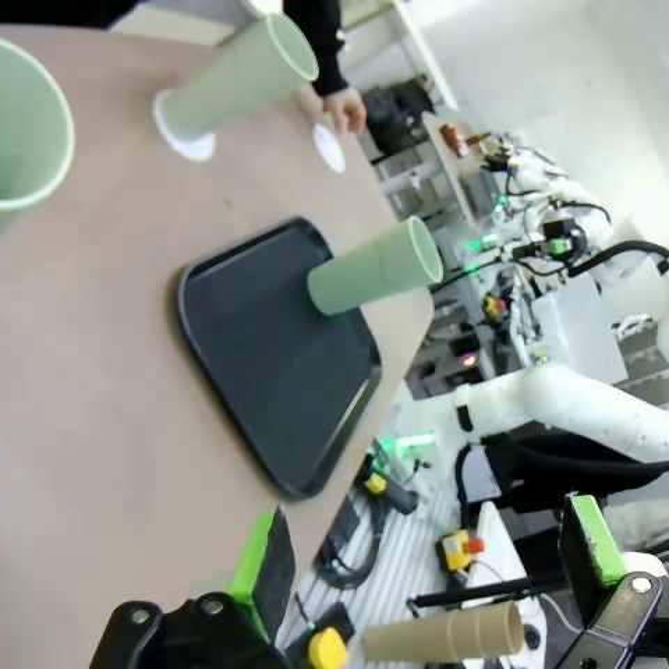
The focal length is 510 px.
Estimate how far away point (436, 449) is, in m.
1.037
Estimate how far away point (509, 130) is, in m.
4.735
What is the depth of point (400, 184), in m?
2.292
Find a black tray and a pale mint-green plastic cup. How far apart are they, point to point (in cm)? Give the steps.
Black tray: at (293, 372), depth ≈ 56.5 cm
Pale mint-green plastic cup: at (400, 261), depth ≈ 59.3 cm
Difference across the image ≈ 17.7 cm
Depth difference = 59.3 - 56.5 = 2.8 cm
Total distance = √(difference across the image² + depth difference²) = √(17.7² + 2.8²) = 17.9 cm
